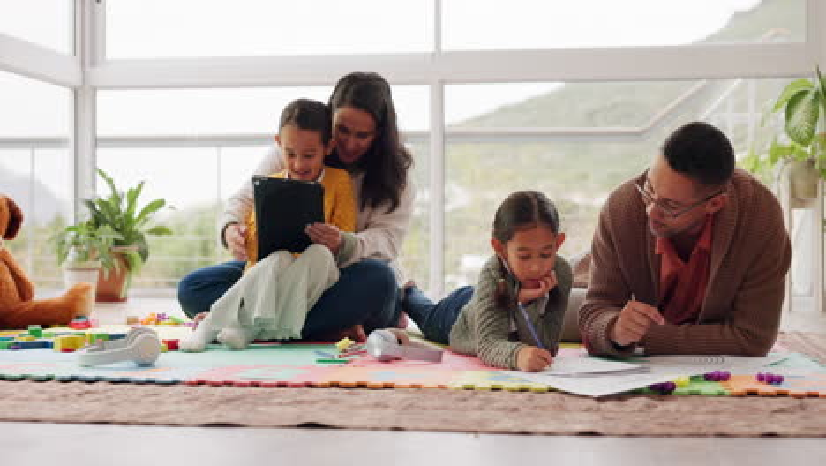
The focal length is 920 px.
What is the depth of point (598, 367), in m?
1.854
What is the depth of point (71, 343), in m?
2.334
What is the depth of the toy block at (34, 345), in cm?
239.5
